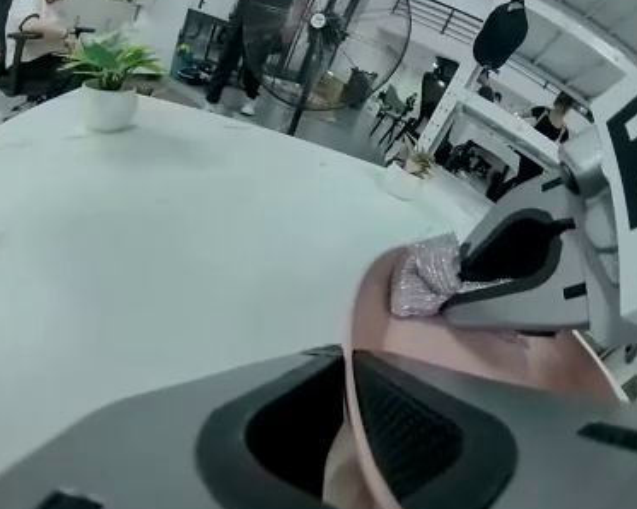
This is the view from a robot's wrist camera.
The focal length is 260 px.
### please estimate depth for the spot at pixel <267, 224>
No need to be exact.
0.20 m

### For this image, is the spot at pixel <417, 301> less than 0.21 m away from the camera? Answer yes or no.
Yes

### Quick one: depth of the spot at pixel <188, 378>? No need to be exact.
0.10 m

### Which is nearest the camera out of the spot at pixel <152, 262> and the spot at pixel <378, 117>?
The spot at pixel <152, 262>

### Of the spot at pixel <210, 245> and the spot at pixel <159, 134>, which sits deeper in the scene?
The spot at pixel <159, 134>

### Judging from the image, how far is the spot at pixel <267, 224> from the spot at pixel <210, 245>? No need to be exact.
0.05 m

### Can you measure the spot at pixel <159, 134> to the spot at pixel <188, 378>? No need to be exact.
0.26 m

